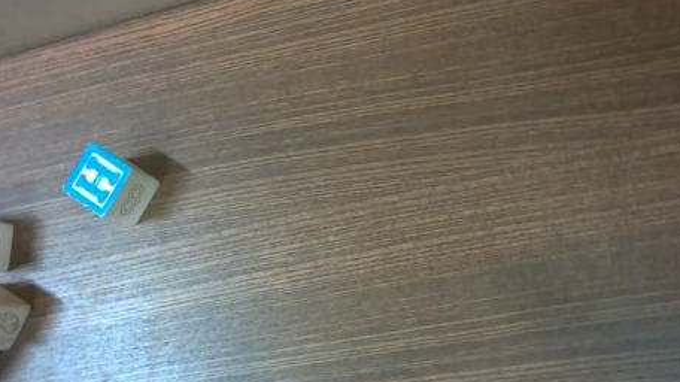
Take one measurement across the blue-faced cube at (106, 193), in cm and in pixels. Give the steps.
Physical span ≈ 3.0 cm
Opposite edges: (96, 212), (125, 162)
Span in pixels = √((125 - 96)² + (212 - 162)²) = 58 px
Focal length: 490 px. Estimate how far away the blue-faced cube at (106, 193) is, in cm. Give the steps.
Distance from the camera = focal length · physical span / span in pixels = 490 · 3.0 / 58 = 25.3 cm
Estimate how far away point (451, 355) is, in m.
0.248
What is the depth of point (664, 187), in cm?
24.2
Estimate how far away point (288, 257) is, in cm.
26.5
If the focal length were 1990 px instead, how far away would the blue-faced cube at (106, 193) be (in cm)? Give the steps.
Distance from the camera = focal length · physical span / span in pixels = 1990 · 3.0 / 58 = 102.9 cm
